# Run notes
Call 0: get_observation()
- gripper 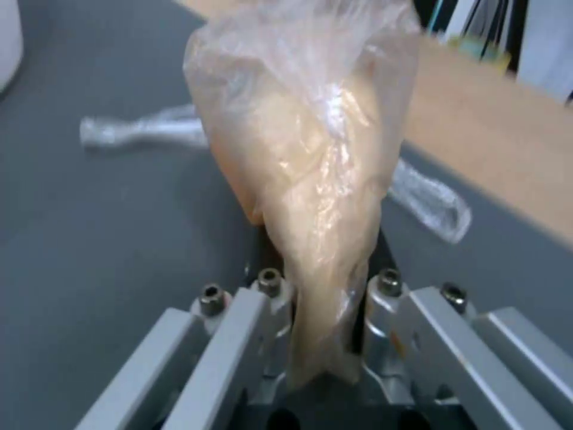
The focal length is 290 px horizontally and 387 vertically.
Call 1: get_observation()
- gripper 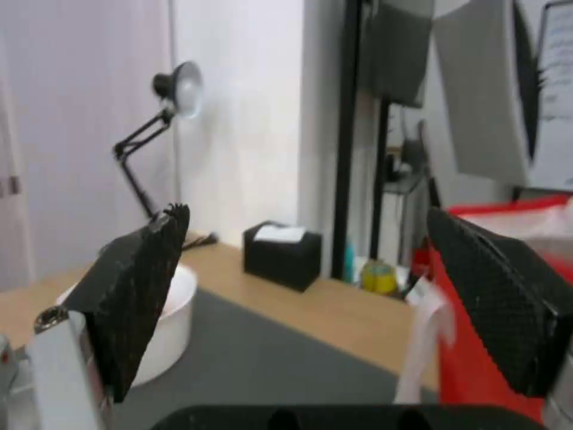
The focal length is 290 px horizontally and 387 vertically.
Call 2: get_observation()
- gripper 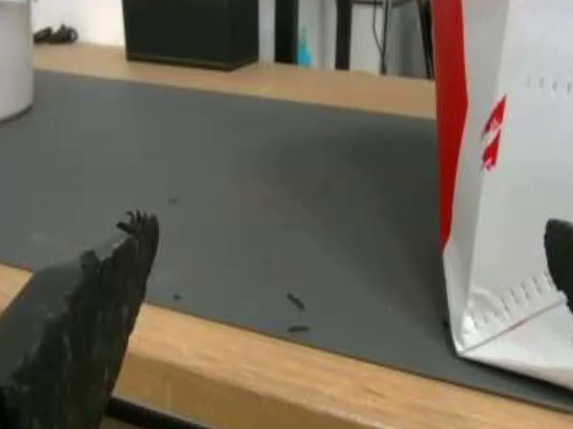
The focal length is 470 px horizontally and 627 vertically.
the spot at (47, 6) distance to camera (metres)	1.026
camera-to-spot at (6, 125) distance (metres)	0.531
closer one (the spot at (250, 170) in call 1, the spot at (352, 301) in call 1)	spot at (352, 301) in call 1
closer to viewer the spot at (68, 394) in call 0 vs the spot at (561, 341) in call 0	spot at (68, 394) in call 0
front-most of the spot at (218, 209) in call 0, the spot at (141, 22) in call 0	spot at (218, 209) in call 0
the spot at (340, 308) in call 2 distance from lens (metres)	0.261
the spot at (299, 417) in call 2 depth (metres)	0.211
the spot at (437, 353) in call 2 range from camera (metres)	0.229
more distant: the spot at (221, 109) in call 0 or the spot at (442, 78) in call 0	spot at (442, 78) in call 0
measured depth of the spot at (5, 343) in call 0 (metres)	0.099
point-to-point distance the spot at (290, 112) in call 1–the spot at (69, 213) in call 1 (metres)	0.927
